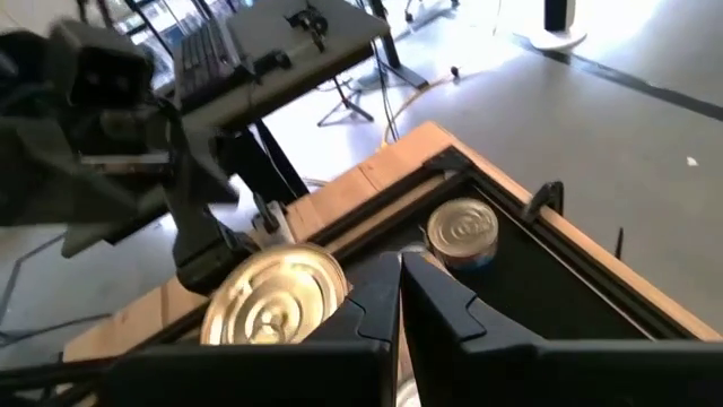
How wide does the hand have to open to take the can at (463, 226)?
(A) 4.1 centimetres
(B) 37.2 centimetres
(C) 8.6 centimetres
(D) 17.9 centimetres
C
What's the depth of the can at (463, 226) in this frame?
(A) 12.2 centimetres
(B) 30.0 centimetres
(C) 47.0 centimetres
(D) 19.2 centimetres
C
